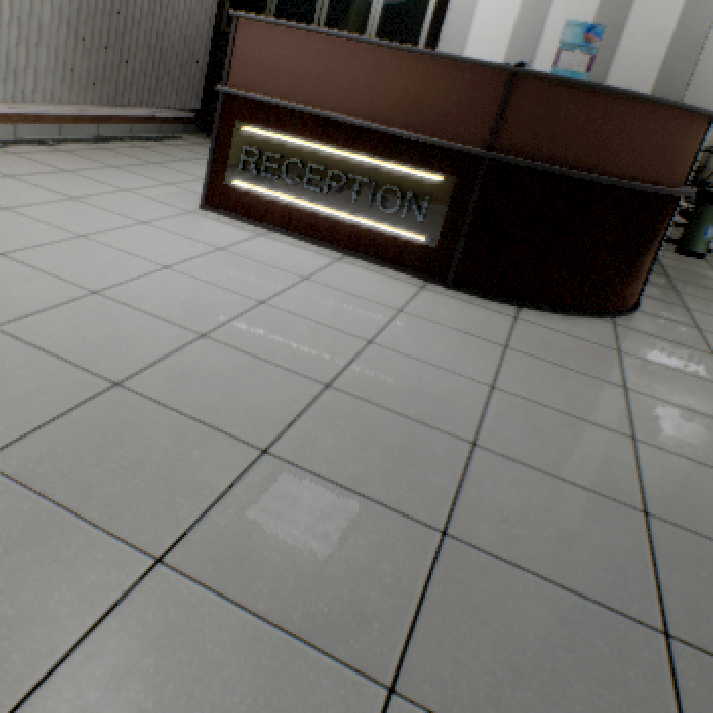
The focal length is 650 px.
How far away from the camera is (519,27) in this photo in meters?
6.09

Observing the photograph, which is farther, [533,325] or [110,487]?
[533,325]

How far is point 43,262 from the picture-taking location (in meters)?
2.57

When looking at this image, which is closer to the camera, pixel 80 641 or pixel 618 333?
pixel 80 641

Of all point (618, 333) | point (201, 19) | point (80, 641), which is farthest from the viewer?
point (201, 19)

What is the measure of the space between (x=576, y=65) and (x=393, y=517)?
18.8 ft

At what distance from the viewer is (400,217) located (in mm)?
3595

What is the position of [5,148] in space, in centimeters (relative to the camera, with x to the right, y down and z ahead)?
(-252, -148, 422)

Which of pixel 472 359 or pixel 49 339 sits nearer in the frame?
pixel 49 339

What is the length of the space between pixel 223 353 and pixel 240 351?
7 centimetres

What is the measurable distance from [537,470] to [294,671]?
1.12 metres

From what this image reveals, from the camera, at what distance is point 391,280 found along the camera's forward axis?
3569 mm

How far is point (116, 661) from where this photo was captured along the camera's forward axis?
3.71ft

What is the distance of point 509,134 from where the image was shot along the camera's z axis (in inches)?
130

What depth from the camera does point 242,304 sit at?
2.70m

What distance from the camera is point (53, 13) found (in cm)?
445

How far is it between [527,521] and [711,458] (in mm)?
1044

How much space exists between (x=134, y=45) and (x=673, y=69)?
15.9ft

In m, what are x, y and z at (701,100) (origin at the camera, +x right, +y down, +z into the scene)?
(3.01, -2.30, 5.88)

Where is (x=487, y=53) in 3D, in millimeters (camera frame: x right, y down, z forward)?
(1271, -3003, 6247)

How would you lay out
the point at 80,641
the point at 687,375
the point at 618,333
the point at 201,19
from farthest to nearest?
the point at 201,19 → the point at 618,333 → the point at 687,375 → the point at 80,641

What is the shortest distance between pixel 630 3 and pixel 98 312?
5744mm

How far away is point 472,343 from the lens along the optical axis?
2987 millimetres
